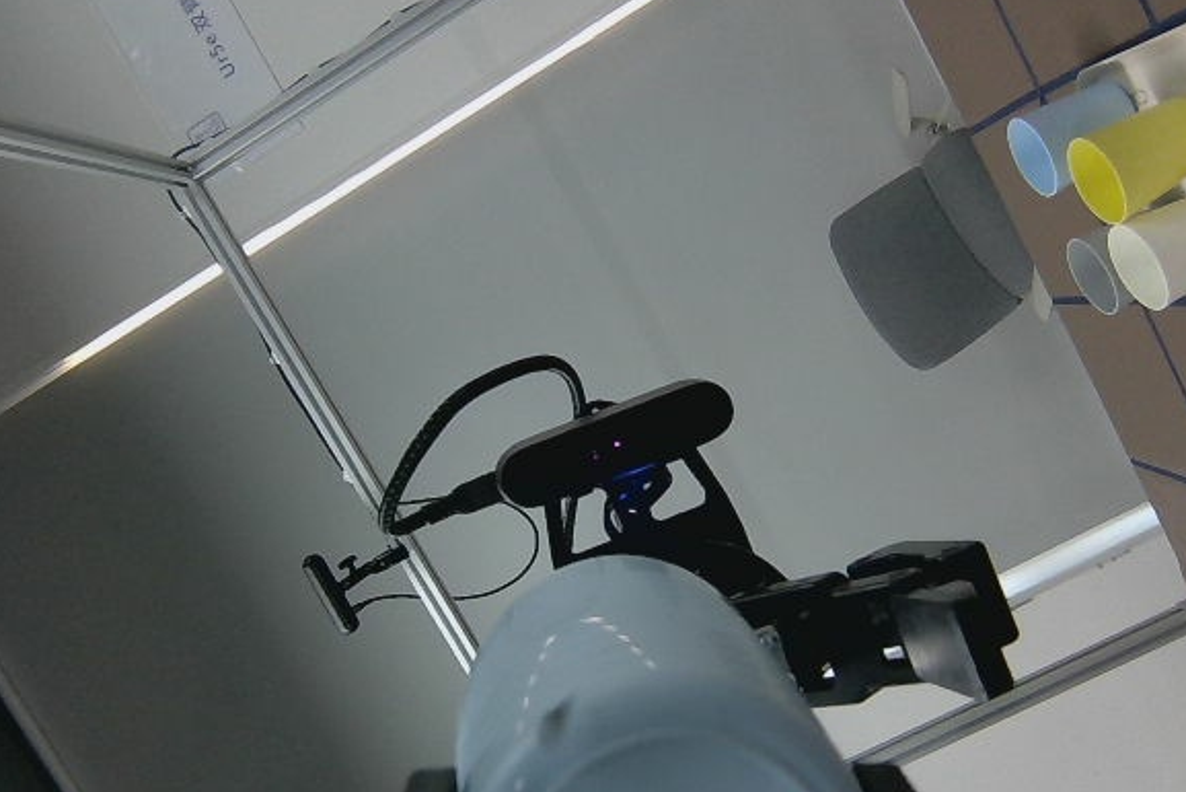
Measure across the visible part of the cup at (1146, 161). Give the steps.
Physical span ≈ 6.3 cm
Opposite edges: (1129, 118), (1160, 194)
Span in the image = √((1160 − 1129)² + (194 − 118)²) = 82 px
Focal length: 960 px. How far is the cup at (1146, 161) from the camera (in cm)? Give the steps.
Depth = focal length × physical span / span in the image = 960 × 6.3 / 82 = 73.8 cm
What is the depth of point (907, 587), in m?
0.248
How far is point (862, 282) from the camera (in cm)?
216.0
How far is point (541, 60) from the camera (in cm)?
239.7
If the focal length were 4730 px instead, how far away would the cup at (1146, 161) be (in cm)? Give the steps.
Depth = focal length × physical span / span in the image = 4730 × 6.3 / 82 = 363.4 cm
